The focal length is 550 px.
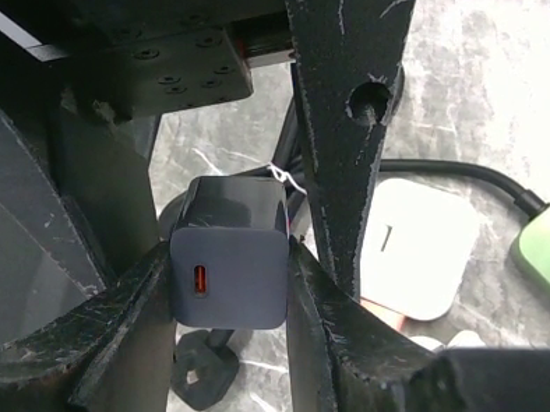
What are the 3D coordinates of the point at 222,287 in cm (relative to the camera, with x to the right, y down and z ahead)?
(-1.3, 1.9, 13.2)

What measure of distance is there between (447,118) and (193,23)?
8.70 inches

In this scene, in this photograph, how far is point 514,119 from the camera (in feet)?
0.959

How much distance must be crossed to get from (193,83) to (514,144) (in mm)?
205

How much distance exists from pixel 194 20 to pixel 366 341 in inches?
2.88

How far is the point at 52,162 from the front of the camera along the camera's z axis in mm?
107

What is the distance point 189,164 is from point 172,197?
0.024 meters

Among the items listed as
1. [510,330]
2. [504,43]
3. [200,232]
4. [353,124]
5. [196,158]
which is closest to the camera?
[353,124]

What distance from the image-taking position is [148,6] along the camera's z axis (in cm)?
10.5

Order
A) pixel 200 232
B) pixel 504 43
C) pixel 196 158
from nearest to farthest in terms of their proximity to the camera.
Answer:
pixel 200 232 < pixel 504 43 < pixel 196 158

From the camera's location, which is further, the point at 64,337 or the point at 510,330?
the point at 510,330

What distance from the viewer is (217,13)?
0.111m

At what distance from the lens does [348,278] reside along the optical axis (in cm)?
12.8

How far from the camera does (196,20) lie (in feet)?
0.371

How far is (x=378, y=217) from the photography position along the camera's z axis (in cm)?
29.0

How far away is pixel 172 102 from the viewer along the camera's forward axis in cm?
15.8

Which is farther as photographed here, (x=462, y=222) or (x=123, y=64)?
(x=462, y=222)

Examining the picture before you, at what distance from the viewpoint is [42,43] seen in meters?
0.119

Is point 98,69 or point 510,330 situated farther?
point 510,330

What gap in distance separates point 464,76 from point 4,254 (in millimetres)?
327

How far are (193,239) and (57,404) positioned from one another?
0.218ft

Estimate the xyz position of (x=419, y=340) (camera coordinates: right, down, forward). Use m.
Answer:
(0.072, 0.067, 0.281)

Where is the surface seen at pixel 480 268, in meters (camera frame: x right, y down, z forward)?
(0.104, 0.032, 0.283)
